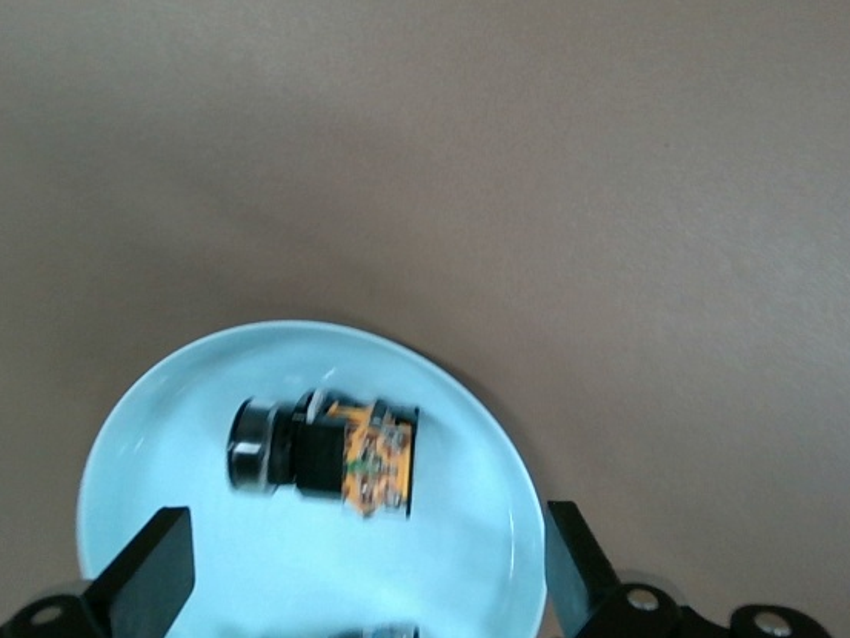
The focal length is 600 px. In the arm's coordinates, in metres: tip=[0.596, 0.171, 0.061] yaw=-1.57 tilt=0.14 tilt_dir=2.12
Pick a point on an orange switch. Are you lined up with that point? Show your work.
Orange switch: at (328, 454)
Where the gripper would land: (398, 440)
Gap right in the image ≈ -0.025 m
Gap up in the image ≈ -0.005 m
Image right, in the arm's axes = (cos(yaw), sin(yaw)) = (cos(-1.57), sin(-1.57)) = (0.001, -1.000)
Image up, in the arm's axes = (-sin(yaw), cos(yaw)) = (1.000, 0.001)
Move = gap right · image right + gap up · image up = -0.025 · (0.001, -1.000) + (-0.005) · (1.000, 0.001) = (-0.005, 0.025) m
Target = tip + move = (0.596, 0.171) + (-0.005, 0.025) = (0.591, 0.196) m
Distance to move = √((-0.005)² + 0.025²) = 0.025 m
Lined up (within 0.02 m)? 0.025 ≥ 0.02, so no
